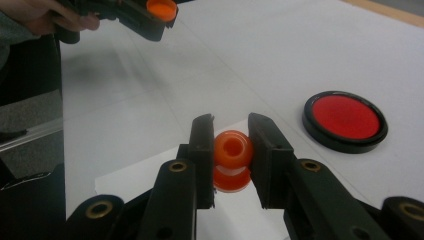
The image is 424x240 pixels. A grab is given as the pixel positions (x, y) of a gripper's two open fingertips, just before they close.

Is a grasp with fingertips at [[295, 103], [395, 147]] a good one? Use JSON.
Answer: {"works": true}

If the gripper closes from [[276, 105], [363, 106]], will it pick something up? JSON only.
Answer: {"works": false, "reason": "slips"}

